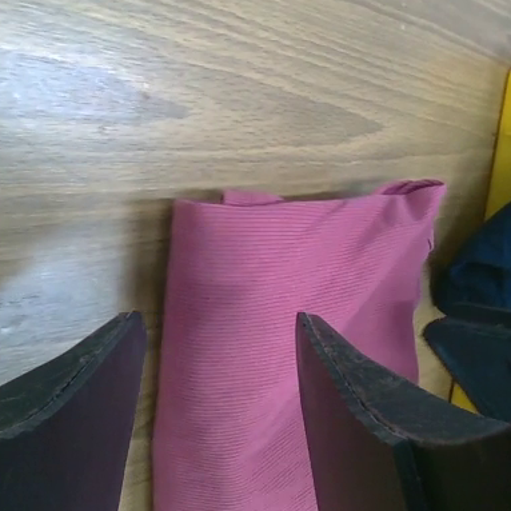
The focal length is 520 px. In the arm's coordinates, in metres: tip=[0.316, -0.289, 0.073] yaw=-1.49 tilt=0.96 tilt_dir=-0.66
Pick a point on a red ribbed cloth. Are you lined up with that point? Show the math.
Red ribbed cloth: pixel (258, 259)
Where the gripper would land if it went straight down: (112, 284)
Offset right in the picture ≈ 0.040 m
Offset up in the picture ≈ 0.008 m
Picture right, in the arm's axes = (cos(yaw), sin(yaw)) = (cos(-1.49), sin(-1.49)) = (0.081, -0.997)
Picture up, in the arm's axes = (-sin(yaw), cos(yaw)) = (0.997, 0.081)
Move = offset right * picture right + offset up * picture up = 0.040 * (0.081, -0.997) + 0.008 * (0.997, 0.081) = (0.011, -0.039) m
New position = tip + move = (0.316, -0.289) + (0.011, -0.039) = (0.327, -0.328) m
Length of the move = sqrt(0.011^2 + (-0.039)^2) = 0.041 m
Lined up (within 0.02 m)? 0.041 >= 0.02, so no
